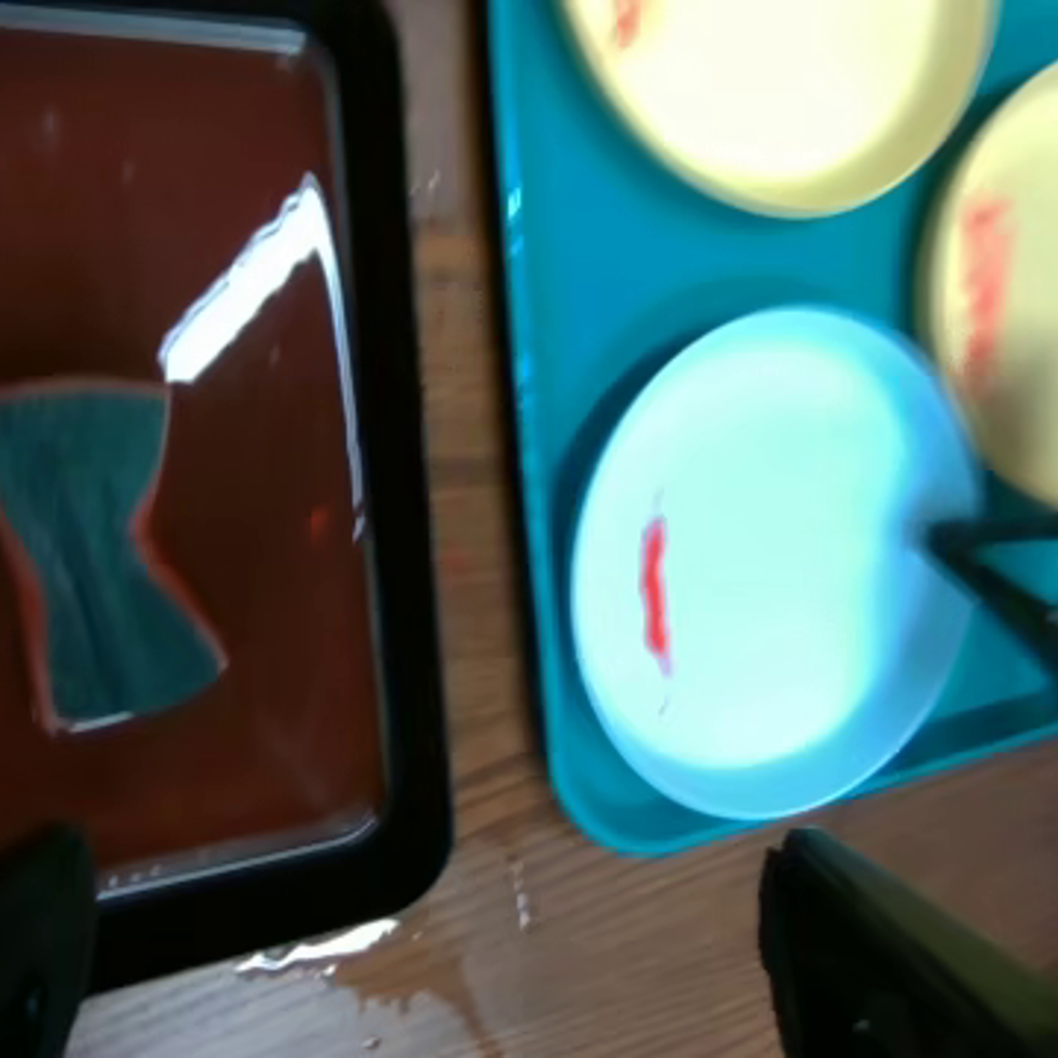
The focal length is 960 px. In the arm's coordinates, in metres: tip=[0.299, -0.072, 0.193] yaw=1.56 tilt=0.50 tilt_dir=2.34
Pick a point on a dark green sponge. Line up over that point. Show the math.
Dark green sponge: at (66, 439)
Where the gripper would land: (180, 570)
Gap right in the picture ≈ -0.031 m
Gap up in the picture ≈ 0.040 m
Picture right, in the arm's axes = (cos(yaw), sin(yaw)) = (cos(1.56), sin(1.56)) = (0.011, 1.000)
Picture up, in the arm's axes = (-sin(yaw), cos(yaw)) = (-1.000, 0.011)
Move = gap right × picture right + gap up × picture up = -0.031 × (0.011, 1.000) + 0.040 × (-1.000, 0.011) = (-0.040, -0.031) m
Goal = tip + move = (0.299, -0.072) + (-0.040, -0.031) = (0.259, -0.103) m
Distance to move = √((-0.040)² + (-0.031)²) = 0.051 m
Lined up already (within 0.02 m)? 0.051 ≥ 0.02, so no
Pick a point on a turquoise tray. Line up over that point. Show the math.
Turquoise tray: at (648, 263)
Where the gripper would land: (180, 570)
Gap right in the picture ≈ 0.162 m
Gap up in the picture ≈ 0.103 m
Picture right, in the arm's axes = (cos(yaw), sin(yaw)) = (cos(1.56), sin(1.56)) = (0.011, 1.000)
Picture up, in the arm's axes = (-sin(yaw), cos(yaw)) = (-1.000, 0.011)
Move = gap right × picture right + gap up × picture up = 0.162 × (0.011, 1.000) + 0.103 × (-1.000, 0.011) = (-0.101, 0.163) m
Goal = tip + move = (0.299, -0.072) + (-0.101, 0.163) = (0.198, 0.091) m
Distance to move = √((-0.101)² + 0.163²) = 0.192 m
Lined up already (within 0.02 m)? 0.192 ≥ 0.02, so no
